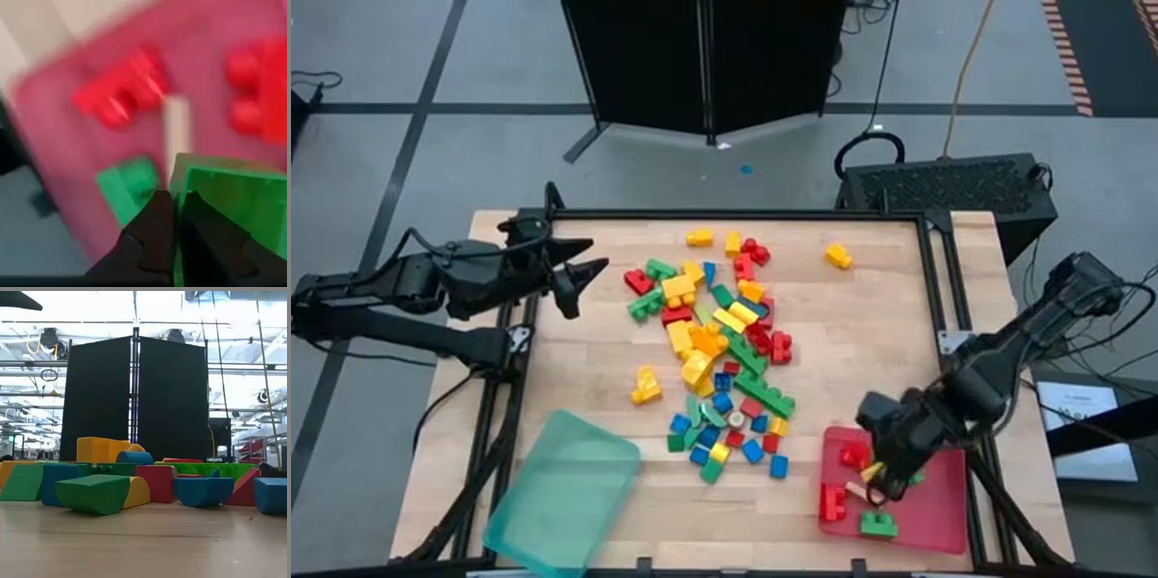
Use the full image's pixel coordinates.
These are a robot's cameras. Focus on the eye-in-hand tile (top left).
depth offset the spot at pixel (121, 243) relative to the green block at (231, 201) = -4.6 cm
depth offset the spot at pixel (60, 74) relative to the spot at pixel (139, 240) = 20.9 cm
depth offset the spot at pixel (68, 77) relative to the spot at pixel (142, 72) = 5.1 cm
